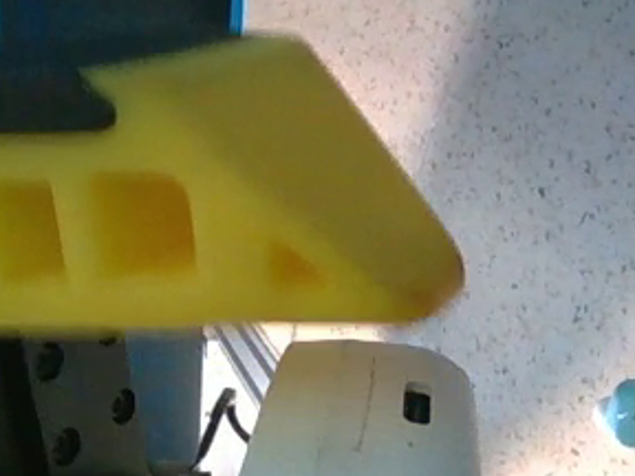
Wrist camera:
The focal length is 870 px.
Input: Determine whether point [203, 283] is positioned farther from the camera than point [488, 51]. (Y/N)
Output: N.
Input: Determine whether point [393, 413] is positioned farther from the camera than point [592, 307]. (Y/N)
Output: N.
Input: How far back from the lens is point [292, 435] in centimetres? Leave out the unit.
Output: 8.9
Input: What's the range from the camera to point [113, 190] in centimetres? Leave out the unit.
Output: 8.4
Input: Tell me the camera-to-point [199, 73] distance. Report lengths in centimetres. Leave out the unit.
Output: 8.3
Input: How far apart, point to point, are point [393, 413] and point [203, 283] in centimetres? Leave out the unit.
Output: 2.5
